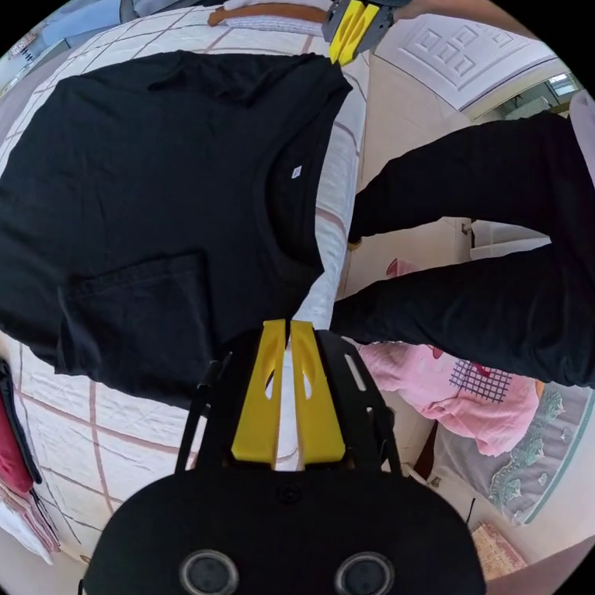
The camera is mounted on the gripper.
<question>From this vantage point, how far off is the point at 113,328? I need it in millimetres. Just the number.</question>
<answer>223</answer>
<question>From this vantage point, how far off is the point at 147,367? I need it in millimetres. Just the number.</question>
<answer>232</answer>
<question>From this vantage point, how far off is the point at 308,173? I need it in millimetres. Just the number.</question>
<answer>301</answer>
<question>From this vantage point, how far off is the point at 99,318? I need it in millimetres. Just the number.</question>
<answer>217</answer>
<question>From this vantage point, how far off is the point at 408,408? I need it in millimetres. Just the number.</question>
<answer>1130</answer>
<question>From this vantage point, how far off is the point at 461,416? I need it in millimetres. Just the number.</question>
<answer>596</answer>
